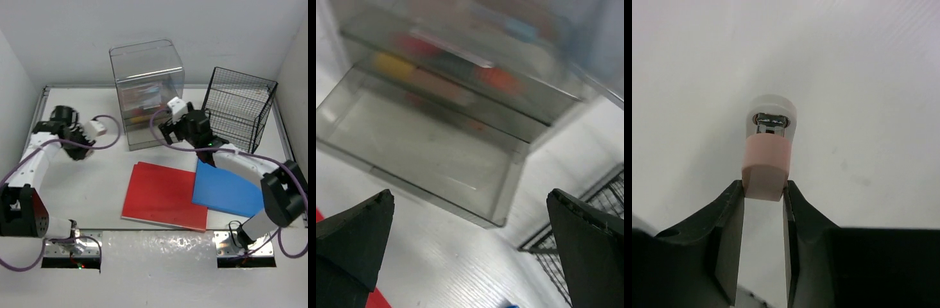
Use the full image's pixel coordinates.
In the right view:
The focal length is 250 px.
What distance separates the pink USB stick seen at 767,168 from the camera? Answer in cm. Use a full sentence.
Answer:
In camera coordinates, the pink USB stick seen at 767,168 has a depth of 12.7 centimetres.
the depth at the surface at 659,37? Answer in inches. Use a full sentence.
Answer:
Seen from the camera, the surface at 659,37 lies at a depth of 9.4 inches.
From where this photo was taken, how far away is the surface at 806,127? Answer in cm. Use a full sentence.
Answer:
Measured from the camera, the surface at 806,127 is 26.5 centimetres away.
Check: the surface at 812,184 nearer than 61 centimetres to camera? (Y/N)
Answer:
Y
